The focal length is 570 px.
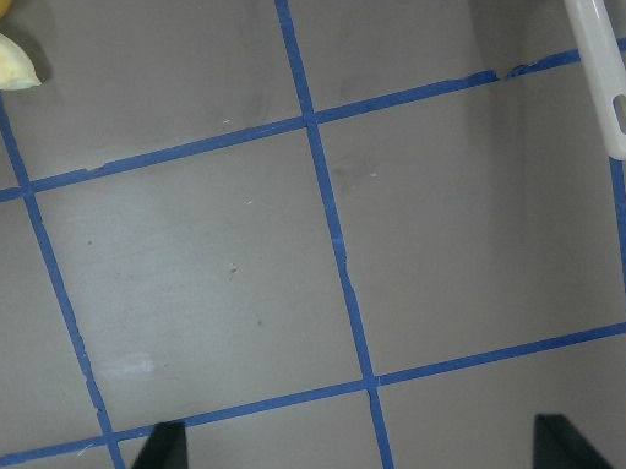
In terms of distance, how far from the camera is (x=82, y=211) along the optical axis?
478mm

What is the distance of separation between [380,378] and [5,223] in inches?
13.82

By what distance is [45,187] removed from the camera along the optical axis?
0.473 meters

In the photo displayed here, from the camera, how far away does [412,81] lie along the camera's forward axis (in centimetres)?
45.3

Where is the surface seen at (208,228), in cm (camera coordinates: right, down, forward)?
(-8.8, -0.5, 48.1)

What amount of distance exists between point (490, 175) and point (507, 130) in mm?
39

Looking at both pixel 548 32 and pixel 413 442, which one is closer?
pixel 548 32

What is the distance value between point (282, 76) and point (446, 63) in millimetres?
131

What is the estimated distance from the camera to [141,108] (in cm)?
45.8

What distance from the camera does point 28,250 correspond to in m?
0.485

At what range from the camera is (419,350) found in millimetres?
506

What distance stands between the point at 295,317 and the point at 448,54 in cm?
25.3

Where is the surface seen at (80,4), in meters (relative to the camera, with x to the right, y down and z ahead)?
(-0.182, -0.180, 0.441)

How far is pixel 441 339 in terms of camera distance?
50.4 cm

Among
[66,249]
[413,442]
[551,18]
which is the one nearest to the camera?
[551,18]

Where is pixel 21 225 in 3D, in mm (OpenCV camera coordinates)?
(-247, -7, 480)

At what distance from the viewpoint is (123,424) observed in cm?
52.3

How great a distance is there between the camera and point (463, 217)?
1.569ft

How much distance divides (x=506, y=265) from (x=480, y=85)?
153mm

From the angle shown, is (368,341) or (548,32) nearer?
(548,32)

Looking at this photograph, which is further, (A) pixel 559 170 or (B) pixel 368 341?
(B) pixel 368 341

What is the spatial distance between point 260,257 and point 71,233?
161mm

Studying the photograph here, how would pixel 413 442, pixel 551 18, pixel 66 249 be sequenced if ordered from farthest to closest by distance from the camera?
1. pixel 413 442
2. pixel 66 249
3. pixel 551 18
